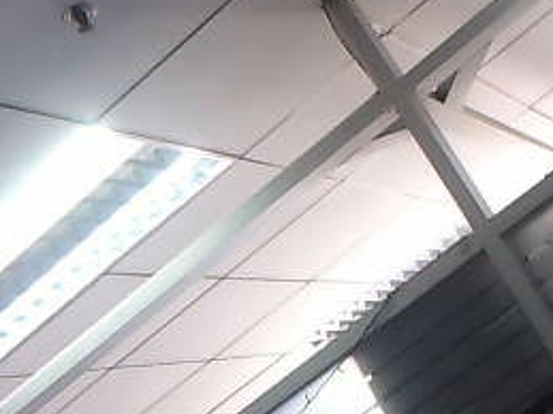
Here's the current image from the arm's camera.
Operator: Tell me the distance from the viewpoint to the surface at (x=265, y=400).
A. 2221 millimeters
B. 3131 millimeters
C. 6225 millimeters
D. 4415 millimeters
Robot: A
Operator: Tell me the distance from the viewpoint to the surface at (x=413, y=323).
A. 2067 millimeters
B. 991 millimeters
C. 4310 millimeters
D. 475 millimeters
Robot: A
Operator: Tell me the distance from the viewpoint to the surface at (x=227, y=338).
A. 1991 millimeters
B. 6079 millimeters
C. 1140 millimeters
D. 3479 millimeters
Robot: D
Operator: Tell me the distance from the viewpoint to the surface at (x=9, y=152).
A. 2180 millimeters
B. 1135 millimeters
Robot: A
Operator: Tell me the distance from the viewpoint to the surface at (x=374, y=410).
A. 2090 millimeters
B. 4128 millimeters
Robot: A
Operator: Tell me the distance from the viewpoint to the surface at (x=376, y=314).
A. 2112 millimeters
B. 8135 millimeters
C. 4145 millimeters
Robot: A
